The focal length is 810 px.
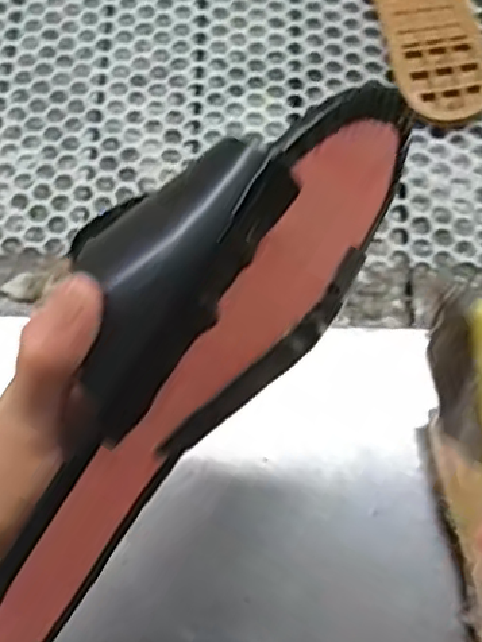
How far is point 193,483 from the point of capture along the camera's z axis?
16.25 inches

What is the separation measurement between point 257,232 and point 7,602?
143 millimetres

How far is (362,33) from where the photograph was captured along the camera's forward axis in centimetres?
56.0

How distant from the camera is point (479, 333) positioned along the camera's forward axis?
224mm

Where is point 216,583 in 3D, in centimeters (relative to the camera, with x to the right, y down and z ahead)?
(-1.2, 13.0, 40.2)

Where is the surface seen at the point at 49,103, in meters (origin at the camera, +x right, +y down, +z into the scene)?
(-0.129, -0.146, 0.530)

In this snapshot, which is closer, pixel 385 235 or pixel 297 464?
pixel 297 464

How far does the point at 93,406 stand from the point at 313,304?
0.092 meters

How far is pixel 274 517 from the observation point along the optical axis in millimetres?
411

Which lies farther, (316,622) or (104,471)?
(316,622)

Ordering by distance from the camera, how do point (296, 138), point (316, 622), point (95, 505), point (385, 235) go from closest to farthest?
point (296, 138), point (95, 505), point (316, 622), point (385, 235)

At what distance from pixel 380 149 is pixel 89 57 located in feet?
1.080

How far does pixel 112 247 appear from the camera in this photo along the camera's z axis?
0.259 meters

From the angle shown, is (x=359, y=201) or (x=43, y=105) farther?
(x=43, y=105)

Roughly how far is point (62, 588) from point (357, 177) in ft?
0.577

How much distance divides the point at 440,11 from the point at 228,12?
0.474 ft

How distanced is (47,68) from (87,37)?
38mm

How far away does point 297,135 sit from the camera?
0.789 feet

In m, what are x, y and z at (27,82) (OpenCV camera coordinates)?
(-0.145, -0.162, 0.536)

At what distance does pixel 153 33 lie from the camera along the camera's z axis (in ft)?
1.826

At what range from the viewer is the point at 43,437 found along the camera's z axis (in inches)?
9.81

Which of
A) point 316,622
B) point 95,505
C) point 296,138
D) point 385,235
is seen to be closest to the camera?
point 296,138

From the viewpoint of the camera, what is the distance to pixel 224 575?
0.403 m
